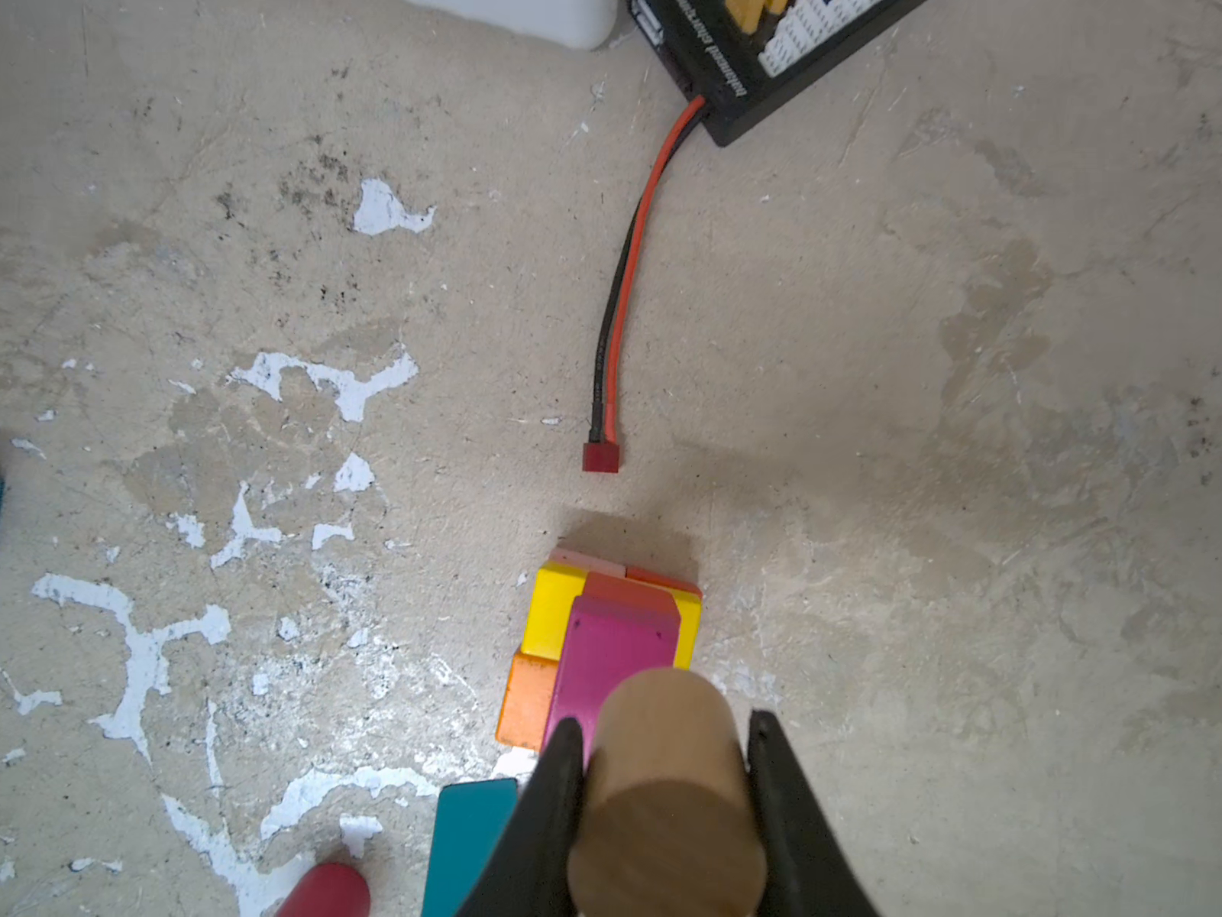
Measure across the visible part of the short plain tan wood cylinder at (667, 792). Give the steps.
True size: about 2.5 cm
Opposite edges: (584, 792), (748, 792)
Size in the image = 748 - 584 = 164 px
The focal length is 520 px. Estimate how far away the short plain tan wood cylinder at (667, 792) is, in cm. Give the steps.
Depth = focal length * true size / size in the image = 520 * 2.5 / 164 = 7.9 cm
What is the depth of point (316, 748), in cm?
19.8
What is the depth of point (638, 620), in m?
0.13
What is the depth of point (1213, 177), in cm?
22.7
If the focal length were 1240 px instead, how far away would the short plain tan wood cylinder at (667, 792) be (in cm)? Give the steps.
Depth = focal length * true size / size in the image = 1240 * 2.5 / 164 = 18.9 cm
